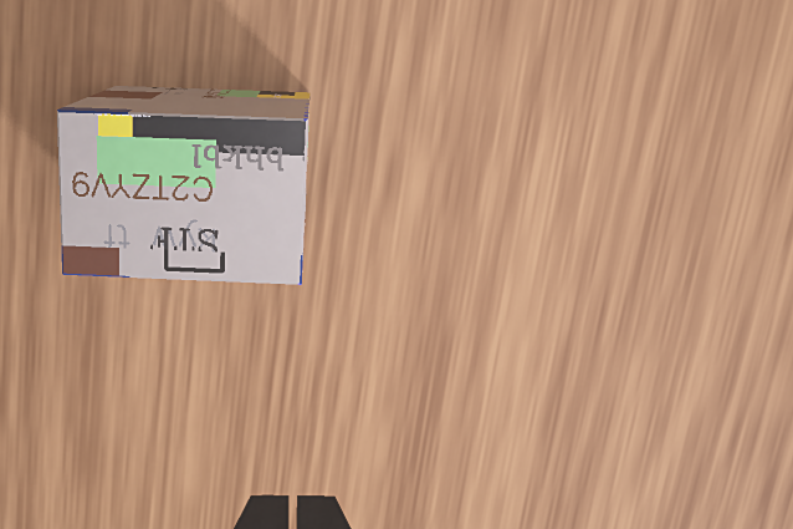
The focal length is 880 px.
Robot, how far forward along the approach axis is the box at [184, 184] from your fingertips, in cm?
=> 21.0
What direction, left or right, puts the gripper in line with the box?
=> left
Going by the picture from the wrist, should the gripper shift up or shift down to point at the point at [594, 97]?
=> up
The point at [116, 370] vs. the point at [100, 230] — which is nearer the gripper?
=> point at [100, 230]
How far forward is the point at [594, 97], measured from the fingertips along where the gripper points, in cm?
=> 30.3
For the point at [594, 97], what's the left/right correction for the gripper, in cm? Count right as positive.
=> +13.5
